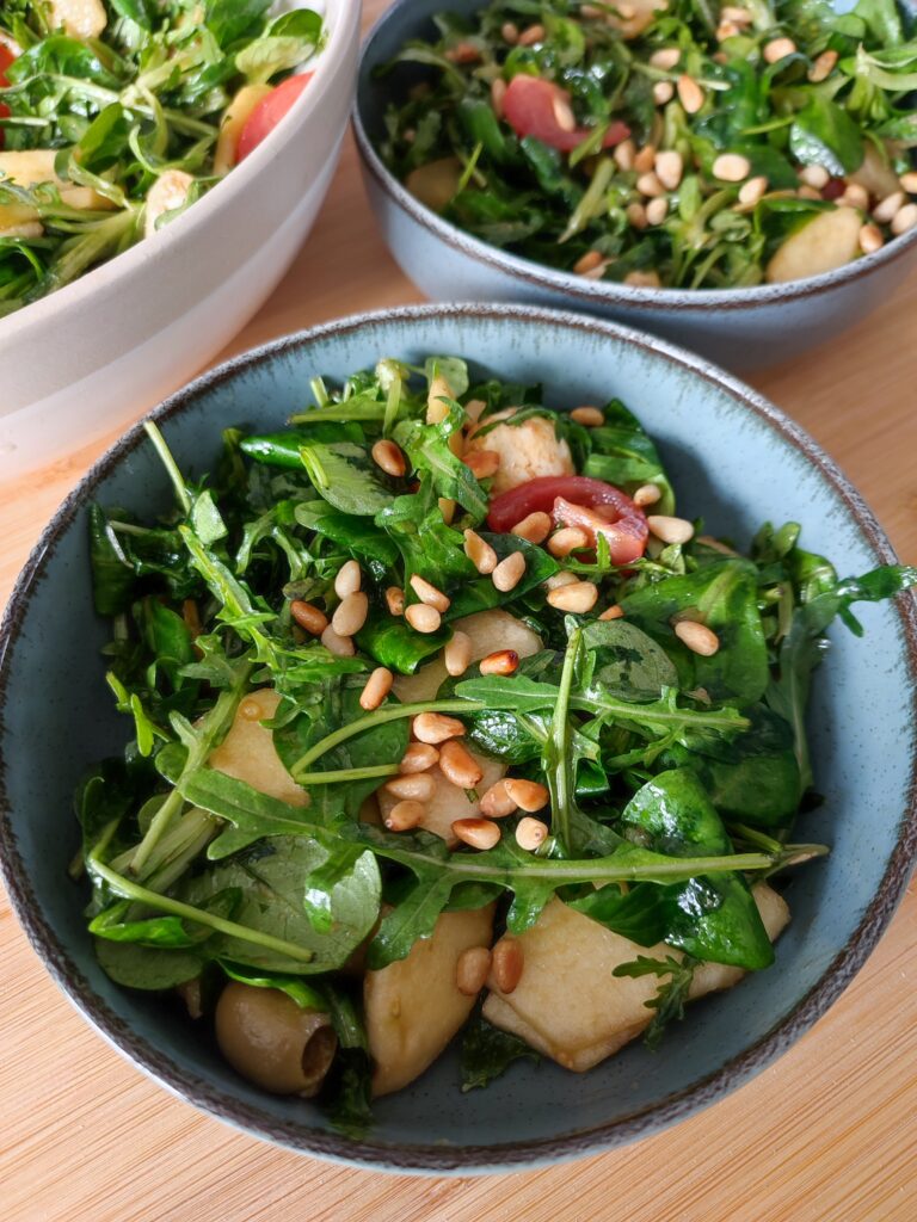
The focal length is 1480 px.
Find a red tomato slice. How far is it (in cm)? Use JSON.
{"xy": [577, 511], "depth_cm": 30.9}
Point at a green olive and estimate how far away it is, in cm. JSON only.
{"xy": [274, 1038], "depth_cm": 25.9}
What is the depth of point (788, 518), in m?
0.32
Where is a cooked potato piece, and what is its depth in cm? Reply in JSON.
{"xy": [590, 986], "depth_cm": 27.0}
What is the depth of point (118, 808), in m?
0.28
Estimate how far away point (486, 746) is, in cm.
28.6
